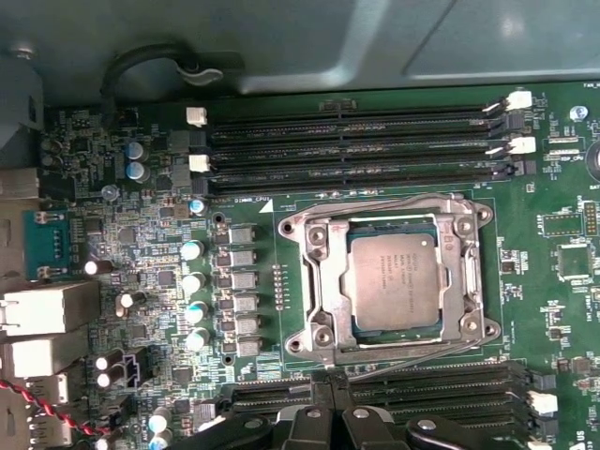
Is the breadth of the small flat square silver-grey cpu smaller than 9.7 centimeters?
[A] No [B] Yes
B
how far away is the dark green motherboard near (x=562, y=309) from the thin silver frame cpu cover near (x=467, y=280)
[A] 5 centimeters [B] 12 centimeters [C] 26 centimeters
A
